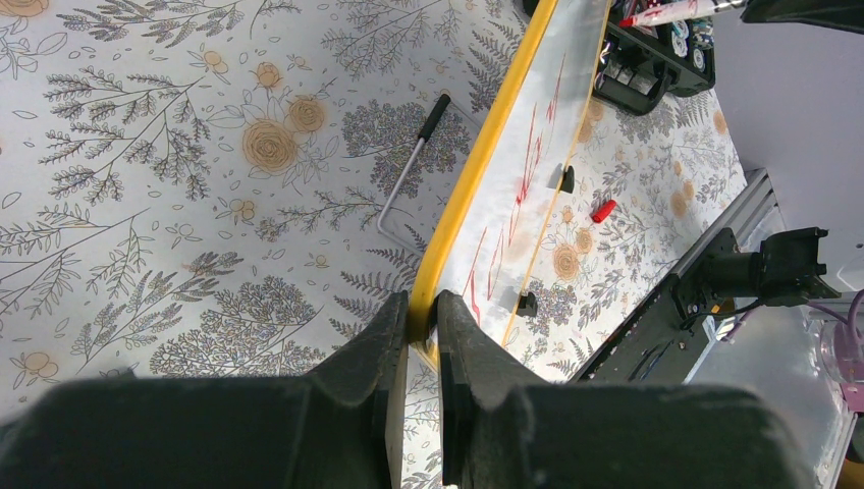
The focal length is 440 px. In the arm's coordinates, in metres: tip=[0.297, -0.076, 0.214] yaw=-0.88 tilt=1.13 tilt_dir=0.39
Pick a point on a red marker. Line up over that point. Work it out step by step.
Red marker: at (604, 211)
Going straight down, the gripper lands at: (286, 315)
Offset right in the image ≈ 0.361 m
Offset up in the image ≈ 0.126 m
Image right, in the arm's axes = (cos(yaw), sin(yaw)) = (cos(-0.88), sin(-0.88)) = (0.637, -0.771)
Image up, in the arm's axes = (-sin(yaw), cos(yaw)) = (0.771, 0.637)
Move = offset right * image right + offset up * image up = 0.361 * (0.637, -0.771) + 0.126 * (0.771, 0.637) = (0.327, -0.198) m
Target = tip + move = (0.297, -0.076) + (0.327, -0.198) = (0.624, -0.274) m
Length of the move = sqrt(0.327^2 + (-0.198)^2) = 0.382 m
Lined up before the move (within 0.02 m)? 0.382 >= 0.02, so no
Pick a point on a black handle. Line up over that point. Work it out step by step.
Black handle: at (442, 104)
Going straight down, the gripper lands at: (286, 315)
Offset right in the image ≈ 0.130 m
Offset up in the image ≈ 0.196 m
Image right, in the arm's axes = (cos(yaw), sin(yaw)) = (cos(-0.88), sin(-0.88)) = (0.637, -0.771)
Image up, in the arm's axes = (-sin(yaw), cos(yaw)) = (0.771, 0.637)
Move = offset right * image right + offset up * image up = 0.130 * (0.637, -0.771) + 0.196 * (0.771, 0.637) = (0.234, 0.025) m
Target = tip + move = (0.297, -0.076) + (0.234, 0.025) = (0.531, -0.051) m
Length of the move = sqrt(0.234^2 + 0.025^2) = 0.235 m
Lined up before the move (within 0.02 m)? 0.235 >= 0.02, so no
